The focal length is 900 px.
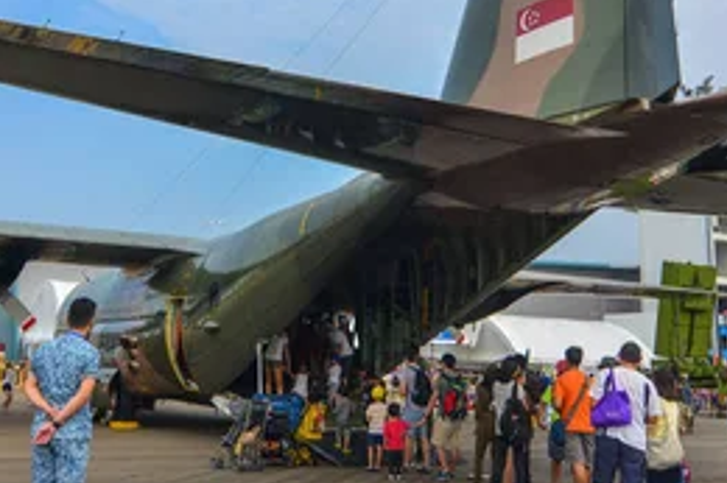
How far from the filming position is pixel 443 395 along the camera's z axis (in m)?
11.6

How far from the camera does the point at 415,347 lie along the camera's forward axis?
43.1ft

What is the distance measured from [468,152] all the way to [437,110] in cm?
119

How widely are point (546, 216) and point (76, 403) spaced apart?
256 inches

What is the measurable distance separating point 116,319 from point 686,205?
39.8 ft

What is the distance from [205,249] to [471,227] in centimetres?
612

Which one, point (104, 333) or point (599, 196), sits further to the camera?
point (104, 333)

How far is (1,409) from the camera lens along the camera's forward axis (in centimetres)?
2420

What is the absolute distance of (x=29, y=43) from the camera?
619 cm

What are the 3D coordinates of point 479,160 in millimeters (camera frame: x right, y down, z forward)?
(1123, -798, 8725)

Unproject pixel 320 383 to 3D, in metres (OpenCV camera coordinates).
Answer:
(-0.68, 2.19, 14.29)

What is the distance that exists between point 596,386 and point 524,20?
3.82 metres

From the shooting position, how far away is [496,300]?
1633cm

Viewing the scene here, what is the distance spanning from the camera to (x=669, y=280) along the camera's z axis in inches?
1248

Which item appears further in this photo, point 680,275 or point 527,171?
point 680,275

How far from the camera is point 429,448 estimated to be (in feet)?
39.2

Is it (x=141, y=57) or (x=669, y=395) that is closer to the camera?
(x=141, y=57)

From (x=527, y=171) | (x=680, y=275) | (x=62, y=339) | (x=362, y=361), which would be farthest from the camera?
(x=680, y=275)

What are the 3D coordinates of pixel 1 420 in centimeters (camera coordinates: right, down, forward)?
(-757, 370, 1904)

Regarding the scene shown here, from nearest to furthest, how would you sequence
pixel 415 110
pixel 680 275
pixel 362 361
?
1. pixel 415 110
2. pixel 362 361
3. pixel 680 275

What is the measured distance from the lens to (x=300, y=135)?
25.7 ft

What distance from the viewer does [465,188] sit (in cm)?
975

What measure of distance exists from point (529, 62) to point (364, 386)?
6.29 meters
